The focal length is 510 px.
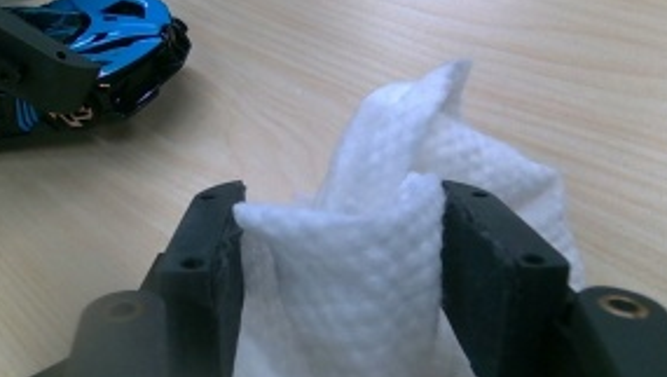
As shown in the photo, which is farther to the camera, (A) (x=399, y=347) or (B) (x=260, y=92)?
(B) (x=260, y=92)

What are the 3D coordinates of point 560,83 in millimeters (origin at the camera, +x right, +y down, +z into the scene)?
(84, -39, 197)

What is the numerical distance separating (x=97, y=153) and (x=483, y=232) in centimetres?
16.1

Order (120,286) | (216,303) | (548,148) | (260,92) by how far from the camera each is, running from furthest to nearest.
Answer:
(260,92) → (548,148) → (120,286) → (216,303)

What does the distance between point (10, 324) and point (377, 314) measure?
12.2 centimetres

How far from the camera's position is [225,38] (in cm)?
23.3

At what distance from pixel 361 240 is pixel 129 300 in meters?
0.040

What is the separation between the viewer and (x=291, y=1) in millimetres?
249

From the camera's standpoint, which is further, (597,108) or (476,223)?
(597,108)

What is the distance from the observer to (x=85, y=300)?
15.0 centimetres

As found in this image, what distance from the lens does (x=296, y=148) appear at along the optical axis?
0.606 feet

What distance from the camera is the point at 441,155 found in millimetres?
115

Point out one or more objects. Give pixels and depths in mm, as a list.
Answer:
- wipe (361, 298): 89 mm

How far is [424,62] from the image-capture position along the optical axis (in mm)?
211

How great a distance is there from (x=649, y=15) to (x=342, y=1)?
0.424 feet

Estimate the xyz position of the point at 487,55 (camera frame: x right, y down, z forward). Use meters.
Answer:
(0.062, -0.054, 0.210)

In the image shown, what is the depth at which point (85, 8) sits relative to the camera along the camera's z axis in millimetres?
187

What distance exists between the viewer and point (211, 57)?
225 millimetres
